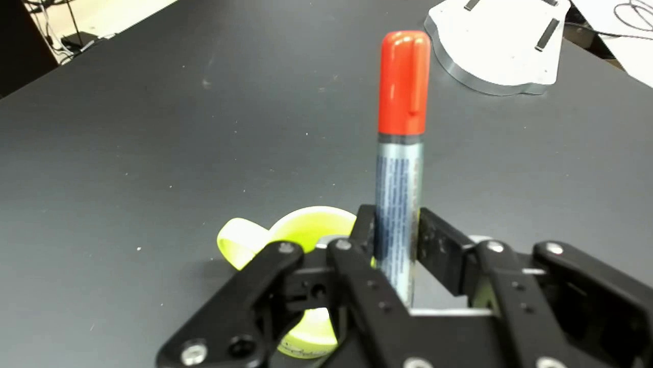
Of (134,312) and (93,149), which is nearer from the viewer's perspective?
(134,312)

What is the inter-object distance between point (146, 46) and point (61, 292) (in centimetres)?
27.4

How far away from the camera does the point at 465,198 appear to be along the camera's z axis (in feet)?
1.303

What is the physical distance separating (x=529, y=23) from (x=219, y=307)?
0.612 m

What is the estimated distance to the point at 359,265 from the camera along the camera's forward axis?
10.9 centimetres

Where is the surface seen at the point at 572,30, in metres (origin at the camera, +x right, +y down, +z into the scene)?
(0.459, -0.292, 0.704)

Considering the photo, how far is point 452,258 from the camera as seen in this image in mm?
121

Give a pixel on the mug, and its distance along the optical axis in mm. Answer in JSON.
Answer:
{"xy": [306, 225], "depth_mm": 252}

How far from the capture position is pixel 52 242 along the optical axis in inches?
11.95

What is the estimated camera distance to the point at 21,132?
0.346 m

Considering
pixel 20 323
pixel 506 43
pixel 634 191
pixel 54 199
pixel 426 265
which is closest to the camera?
pixel 426 265

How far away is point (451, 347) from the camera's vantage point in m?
0.083

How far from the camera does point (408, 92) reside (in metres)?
0.141

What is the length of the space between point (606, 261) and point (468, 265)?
0.367 m

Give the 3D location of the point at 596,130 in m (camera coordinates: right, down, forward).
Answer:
(0.349, -0.072, 0.487)

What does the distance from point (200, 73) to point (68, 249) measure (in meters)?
0.220

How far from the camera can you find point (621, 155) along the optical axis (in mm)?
471

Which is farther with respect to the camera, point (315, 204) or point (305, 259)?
point (315, 204)
